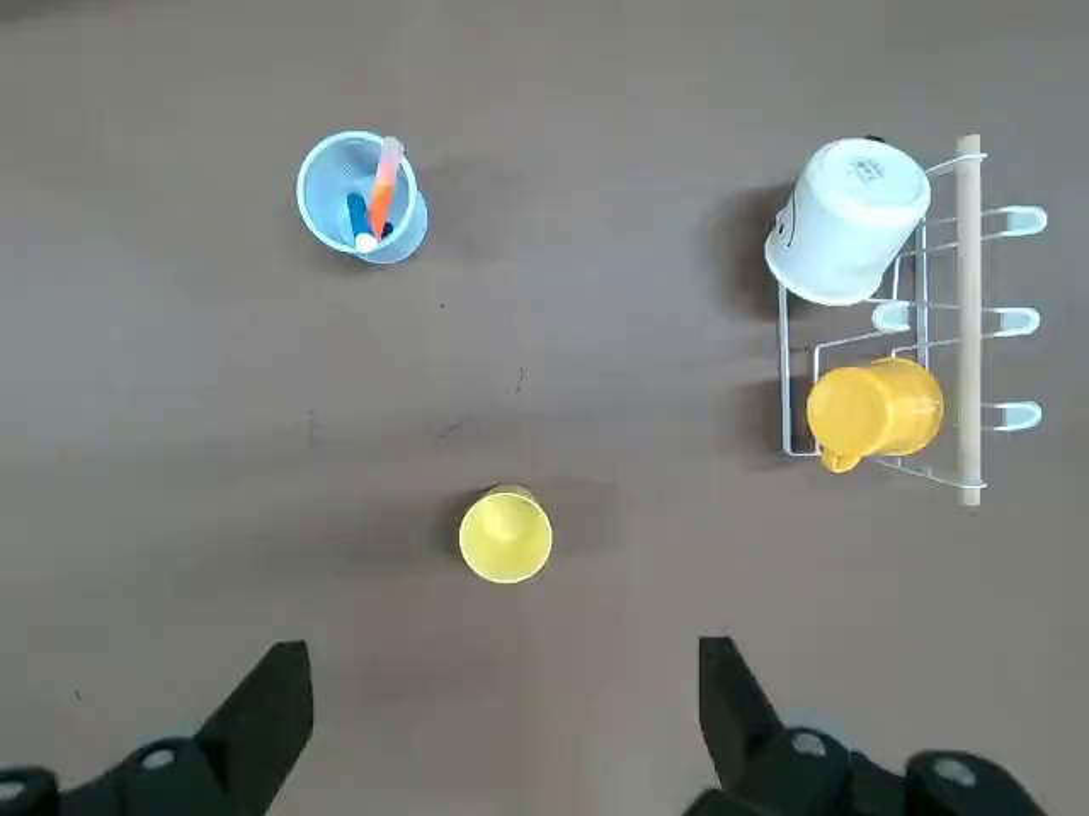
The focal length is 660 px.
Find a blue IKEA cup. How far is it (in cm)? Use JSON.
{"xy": [337, 169], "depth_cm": 52.4}
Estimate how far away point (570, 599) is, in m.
0.634
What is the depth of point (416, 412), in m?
0.612
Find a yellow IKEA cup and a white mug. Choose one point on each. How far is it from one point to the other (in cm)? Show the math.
Yellow IKEA cup: pixel (882, 408), depth ≈ 45.6 cm
White mug: pixel (860, 196), depth ≈ 44.5 cm
Gap across the image ≈ 14.6 cm
Depth gap = 45.6 - 44.5 = 1.1 cm
Total distance = sqrt(gap across the image^2 + depth gap^2) = sqrt(14.6^2 + 1.1^2) = 14.6 cm
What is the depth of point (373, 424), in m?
0.613
